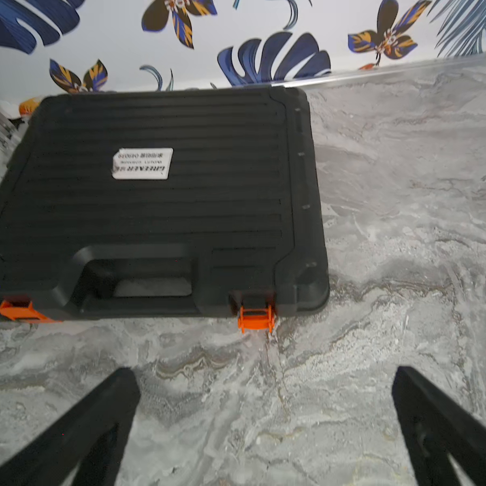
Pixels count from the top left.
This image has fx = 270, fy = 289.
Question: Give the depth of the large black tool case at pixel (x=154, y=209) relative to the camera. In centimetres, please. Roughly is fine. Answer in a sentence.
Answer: The large black tool case at pixel (x=154, y=209) lies at roughly 28 centimetres from the camera.

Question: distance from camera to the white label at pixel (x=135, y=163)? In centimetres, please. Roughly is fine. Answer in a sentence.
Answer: The camera is separated from the white label at pixel (x=135, y=163) by 31 centimetres.

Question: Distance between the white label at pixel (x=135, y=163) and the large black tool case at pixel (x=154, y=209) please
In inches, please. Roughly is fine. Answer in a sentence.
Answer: The estimated distance from the large black tool case at pixel (x=154, y=209) to the white label at pixel (x=135, y=163) is 3 inches.

